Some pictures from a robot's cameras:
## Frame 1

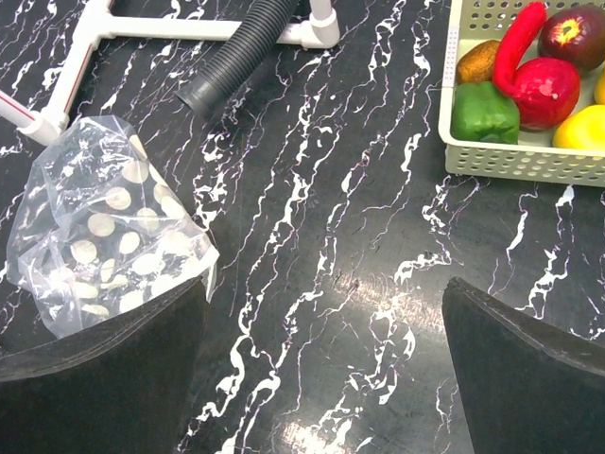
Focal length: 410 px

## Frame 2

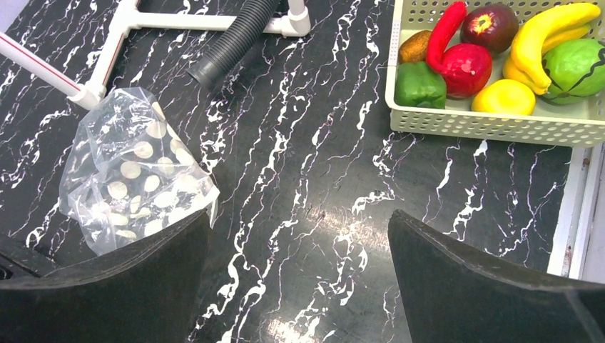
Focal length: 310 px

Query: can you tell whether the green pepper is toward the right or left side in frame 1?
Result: right
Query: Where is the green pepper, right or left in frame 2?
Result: right
